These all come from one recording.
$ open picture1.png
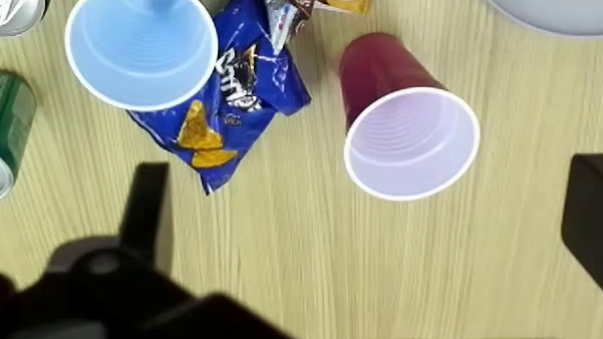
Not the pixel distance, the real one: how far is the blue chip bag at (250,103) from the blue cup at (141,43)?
~0.097 m.
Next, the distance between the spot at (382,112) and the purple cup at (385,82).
~0.082 m.
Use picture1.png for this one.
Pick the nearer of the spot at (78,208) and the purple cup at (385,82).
The purple cup at (385,82).
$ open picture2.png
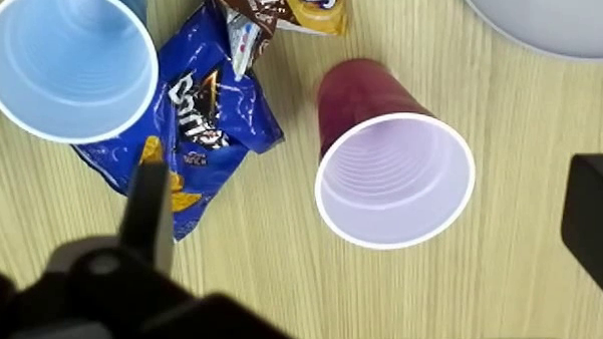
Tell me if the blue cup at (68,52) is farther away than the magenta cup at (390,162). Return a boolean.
False
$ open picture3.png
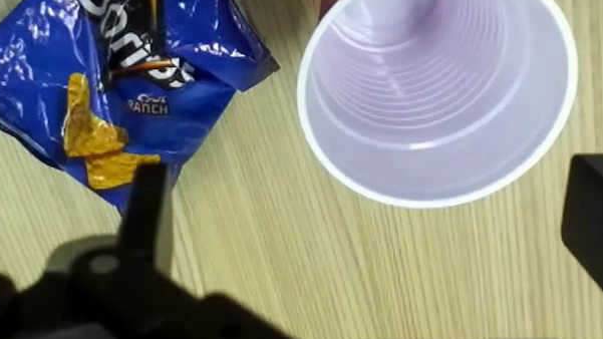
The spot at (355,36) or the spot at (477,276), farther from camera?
The spot at (477,276).
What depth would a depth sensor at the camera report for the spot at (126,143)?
~0.325 m.
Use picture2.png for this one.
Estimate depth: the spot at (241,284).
~0.614 m.
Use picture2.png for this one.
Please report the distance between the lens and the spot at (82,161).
~0.532 m.
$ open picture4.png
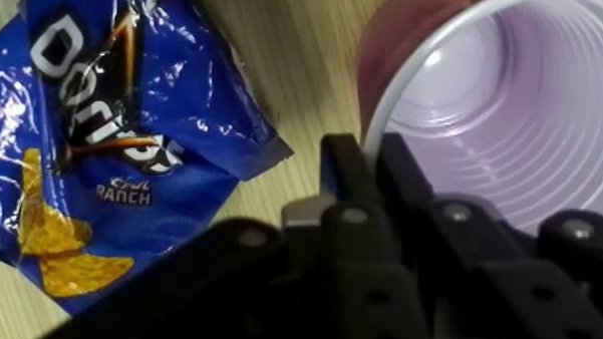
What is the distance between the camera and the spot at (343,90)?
~0.288 m.
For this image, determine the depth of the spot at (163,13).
~0.226 m.
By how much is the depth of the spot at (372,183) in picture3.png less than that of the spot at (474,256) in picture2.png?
0.339 m.
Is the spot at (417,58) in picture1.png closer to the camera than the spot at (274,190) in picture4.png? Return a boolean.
False
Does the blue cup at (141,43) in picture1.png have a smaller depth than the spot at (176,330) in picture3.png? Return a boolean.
False
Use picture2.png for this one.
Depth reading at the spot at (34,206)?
~0.549 m.
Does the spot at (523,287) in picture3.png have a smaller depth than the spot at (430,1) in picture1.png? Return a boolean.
True
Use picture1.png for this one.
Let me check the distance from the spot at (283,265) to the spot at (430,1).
~0.292 m.
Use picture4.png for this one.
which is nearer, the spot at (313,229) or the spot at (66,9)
The spot at (313,229).
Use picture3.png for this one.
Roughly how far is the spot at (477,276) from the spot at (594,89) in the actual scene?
~0.126 m.
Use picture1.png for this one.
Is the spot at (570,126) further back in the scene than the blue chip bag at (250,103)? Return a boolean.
True
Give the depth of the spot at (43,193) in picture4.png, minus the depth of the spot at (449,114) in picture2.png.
-0.313 m.
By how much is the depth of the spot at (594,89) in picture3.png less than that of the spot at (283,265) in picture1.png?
0.336 m.
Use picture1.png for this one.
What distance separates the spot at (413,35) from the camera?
~0.592 m.
